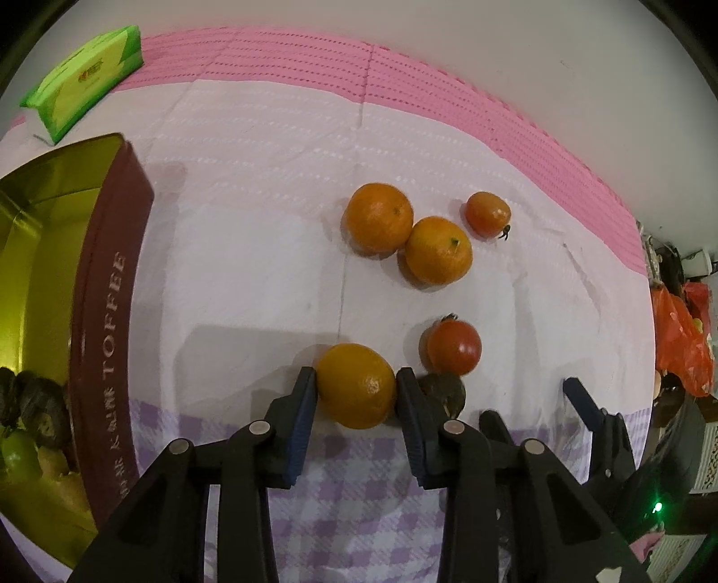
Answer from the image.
> For the red tomato seen at (454,348) and the orange seen at (357,385), whose distance to the camera is larger? Answer in a sentence.
The more distant is the red tomato.
> camera to pixel (452,126) distance pls
Tell me briefly.
Somewhere near 199 mm.
> Estimate the distance between the camera and the small tomato seen at (487,214). Answer in a sentence.
Its depth is about 166 mm.
> How distant is the orange seen at (357,385) from the dark brown fruit seen at (444,391)? Tell me briefly.
44 mm or so.
> is the dark brown fruit seen at (444,391) closer than 260 mm to the camera
Reply YES or NO.
YES
> Tell me whether pixel (185,315) is closer to the camera than pixel (409,261). Reply YES or NO.
YES
